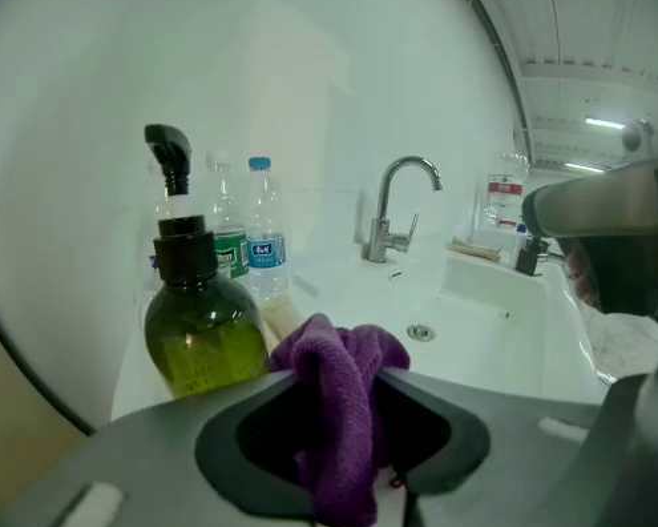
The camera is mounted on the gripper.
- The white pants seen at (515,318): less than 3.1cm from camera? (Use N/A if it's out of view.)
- N/A
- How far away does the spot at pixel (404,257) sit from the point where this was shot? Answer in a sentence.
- I'd say 53.1cm.
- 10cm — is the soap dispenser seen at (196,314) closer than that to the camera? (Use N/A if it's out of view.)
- yes
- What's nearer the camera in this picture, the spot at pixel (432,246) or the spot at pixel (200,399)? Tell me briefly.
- The spot at pixel (200,399).
